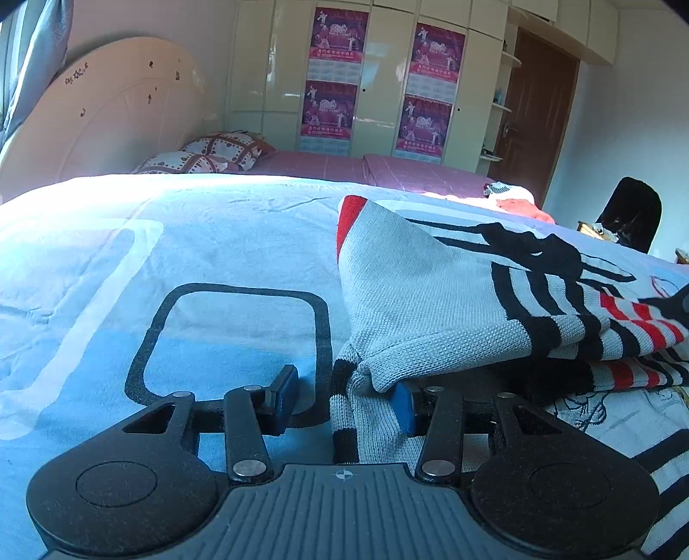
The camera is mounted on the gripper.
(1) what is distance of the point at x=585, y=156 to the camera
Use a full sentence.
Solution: As far as I can tell, the point at x=585, y=156 is 2.4 m from the camera.
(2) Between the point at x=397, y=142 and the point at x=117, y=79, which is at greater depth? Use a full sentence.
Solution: Given the point at x=397, y=142 and the point at x=117, y=79, the farther one from the lens is the point at x=397, y=142.
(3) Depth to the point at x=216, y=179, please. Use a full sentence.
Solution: Relative to the camera, the point at x=216, y=179 sits at a depth of 0.4 m.
